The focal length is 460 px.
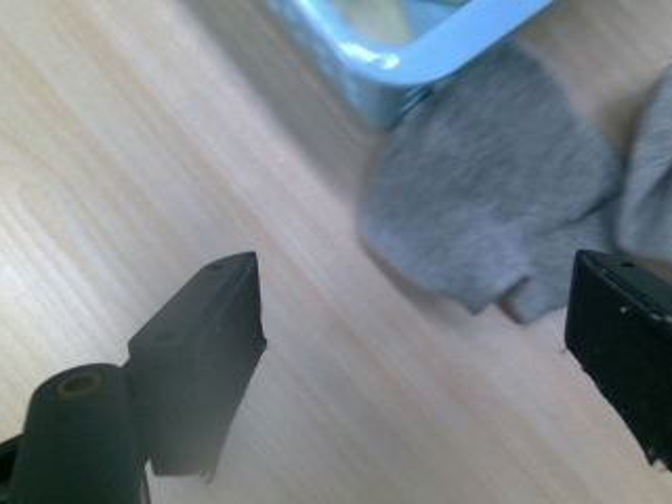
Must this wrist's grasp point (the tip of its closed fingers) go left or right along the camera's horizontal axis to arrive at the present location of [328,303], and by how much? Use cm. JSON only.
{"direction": "left", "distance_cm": 2.1}

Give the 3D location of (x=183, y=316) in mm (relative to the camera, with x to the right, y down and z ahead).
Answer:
(-24, 10, 76)

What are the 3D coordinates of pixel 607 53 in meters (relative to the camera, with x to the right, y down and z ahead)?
(0.110, -0.080, 0.175)

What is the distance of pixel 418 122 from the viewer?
17.5 centimetres

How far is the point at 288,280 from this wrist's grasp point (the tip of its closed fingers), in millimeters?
82

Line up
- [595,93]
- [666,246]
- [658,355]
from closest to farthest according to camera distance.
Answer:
[658,355] → [666,246] → [595,93]

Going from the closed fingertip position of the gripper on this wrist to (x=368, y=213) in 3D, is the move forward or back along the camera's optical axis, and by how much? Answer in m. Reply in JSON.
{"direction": "forward", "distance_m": 0.070}

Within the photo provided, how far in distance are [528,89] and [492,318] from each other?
9.0 centimetres

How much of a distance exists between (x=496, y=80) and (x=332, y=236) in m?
0.088

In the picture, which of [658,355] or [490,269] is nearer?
[658,355]

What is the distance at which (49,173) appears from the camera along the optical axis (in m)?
0.194

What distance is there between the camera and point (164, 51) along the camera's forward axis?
190 mm

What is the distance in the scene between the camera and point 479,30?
97mm

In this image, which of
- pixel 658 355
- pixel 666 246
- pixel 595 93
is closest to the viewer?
pixel 658 355

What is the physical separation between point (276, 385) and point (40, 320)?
99 millimetres

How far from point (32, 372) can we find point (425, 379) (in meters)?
0.159

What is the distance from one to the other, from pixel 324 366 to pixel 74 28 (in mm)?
170

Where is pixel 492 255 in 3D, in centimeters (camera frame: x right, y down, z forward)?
(5.6, 0.1, 15.9)

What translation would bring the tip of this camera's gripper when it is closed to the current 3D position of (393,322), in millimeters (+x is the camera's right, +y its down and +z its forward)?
(5, 22, 69)

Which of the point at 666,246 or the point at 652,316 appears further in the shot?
the point at 666,246

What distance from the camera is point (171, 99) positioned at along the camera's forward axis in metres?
0.189

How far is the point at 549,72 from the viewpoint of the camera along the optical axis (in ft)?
0.564

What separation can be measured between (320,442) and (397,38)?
6.17 inches

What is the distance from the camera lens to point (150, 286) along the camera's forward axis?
190 millimetres

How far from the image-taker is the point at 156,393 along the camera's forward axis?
0.224ft

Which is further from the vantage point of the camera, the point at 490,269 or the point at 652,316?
the point at 490,269

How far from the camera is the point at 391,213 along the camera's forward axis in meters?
0.180
